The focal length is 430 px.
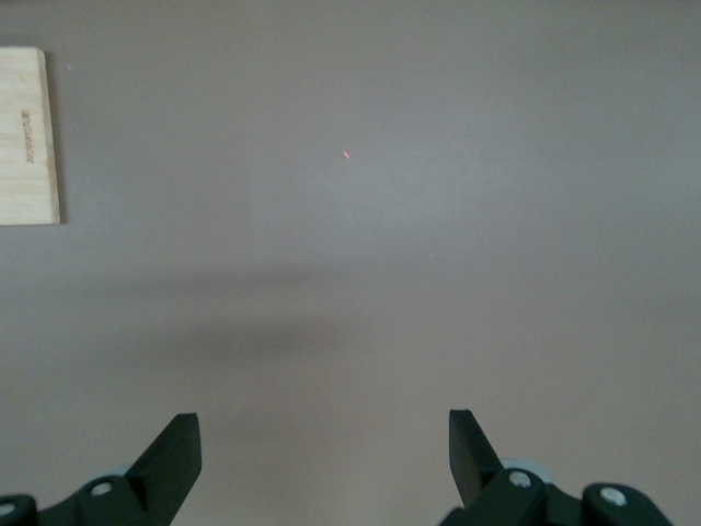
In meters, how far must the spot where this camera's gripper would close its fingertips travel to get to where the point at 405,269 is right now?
0.483

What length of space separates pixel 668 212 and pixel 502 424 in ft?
1.357

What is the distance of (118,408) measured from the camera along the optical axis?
64.2 cm

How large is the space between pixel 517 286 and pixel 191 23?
608mm

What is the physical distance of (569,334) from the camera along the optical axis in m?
0.653

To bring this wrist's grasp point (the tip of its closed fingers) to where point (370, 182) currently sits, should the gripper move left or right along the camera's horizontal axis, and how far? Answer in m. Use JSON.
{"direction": "right", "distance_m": 0.037}

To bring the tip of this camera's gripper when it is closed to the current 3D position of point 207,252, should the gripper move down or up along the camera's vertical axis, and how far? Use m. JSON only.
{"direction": "up", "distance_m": 0.078}

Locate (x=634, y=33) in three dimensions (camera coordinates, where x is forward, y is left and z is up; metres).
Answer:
(0.611, -0.410, 0.336)

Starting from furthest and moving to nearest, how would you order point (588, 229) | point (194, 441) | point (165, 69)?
1. point (588, 229)
2. point (165, 69)
3. point (194, 441)

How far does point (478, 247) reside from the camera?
25.01 inches

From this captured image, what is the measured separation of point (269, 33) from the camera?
1.954ft

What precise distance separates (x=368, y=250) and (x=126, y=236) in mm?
356

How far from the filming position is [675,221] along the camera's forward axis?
640 millimetres

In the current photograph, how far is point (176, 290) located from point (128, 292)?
7.1 centimetres

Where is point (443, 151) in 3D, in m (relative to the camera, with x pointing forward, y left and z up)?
(0.619, -0.131, 0.165)

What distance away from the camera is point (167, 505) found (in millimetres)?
126

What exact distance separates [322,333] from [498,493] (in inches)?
21.61

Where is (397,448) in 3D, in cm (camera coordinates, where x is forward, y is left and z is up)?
(66.3, -6.9, -28.9)

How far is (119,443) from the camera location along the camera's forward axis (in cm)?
64.8

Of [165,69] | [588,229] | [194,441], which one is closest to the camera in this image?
[194,441]

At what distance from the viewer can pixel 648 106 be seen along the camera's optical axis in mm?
622

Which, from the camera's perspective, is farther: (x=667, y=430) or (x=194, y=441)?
(x=667, y=430)

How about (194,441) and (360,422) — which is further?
(360,422)

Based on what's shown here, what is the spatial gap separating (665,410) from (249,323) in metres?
0.671

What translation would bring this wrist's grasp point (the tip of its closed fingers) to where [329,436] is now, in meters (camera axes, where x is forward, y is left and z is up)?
(0.494, 0.027, -0.208)

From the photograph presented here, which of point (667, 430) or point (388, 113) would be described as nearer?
point (388, 113)

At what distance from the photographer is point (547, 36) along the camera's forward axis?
60.8 cm
